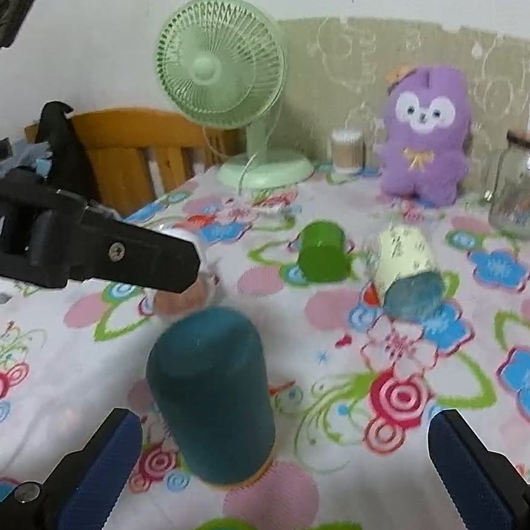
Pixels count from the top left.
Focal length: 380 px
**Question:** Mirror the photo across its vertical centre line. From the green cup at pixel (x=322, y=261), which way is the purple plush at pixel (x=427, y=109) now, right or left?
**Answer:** Left

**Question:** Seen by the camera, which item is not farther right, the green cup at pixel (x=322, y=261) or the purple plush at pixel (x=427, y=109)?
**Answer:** The green cup

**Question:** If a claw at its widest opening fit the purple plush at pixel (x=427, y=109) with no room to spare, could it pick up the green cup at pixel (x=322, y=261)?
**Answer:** Yes

